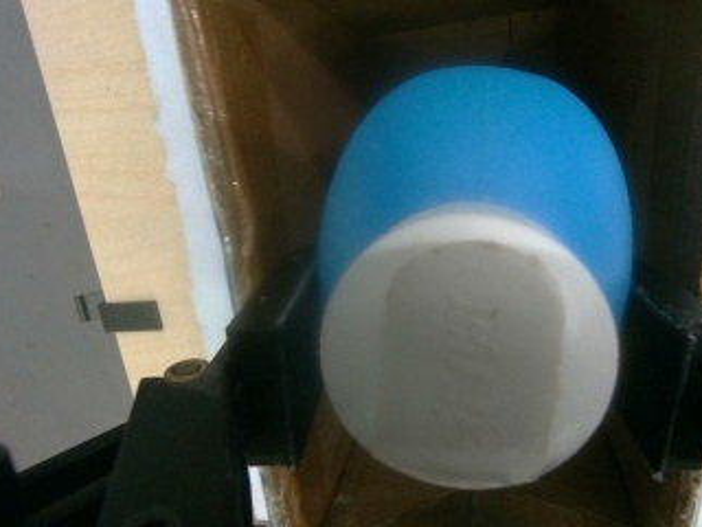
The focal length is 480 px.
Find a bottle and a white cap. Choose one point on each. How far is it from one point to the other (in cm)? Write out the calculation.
Bottle: pixel (477, 236), depth ≈ 6.4 cm
White cap: pixel (470, 334), depth ≈ 6.7 cm
Offset across the image ≈ 1.4 cm
Depth offset = 6.7 - 6.4 = 0.3 cm
Straight-line distance = √(offset across the image² + depth offset²) = √(1.4² + 0.3²) = 1.4 cm
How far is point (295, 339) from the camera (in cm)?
7.7
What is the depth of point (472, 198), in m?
0.070
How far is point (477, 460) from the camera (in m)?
0.072
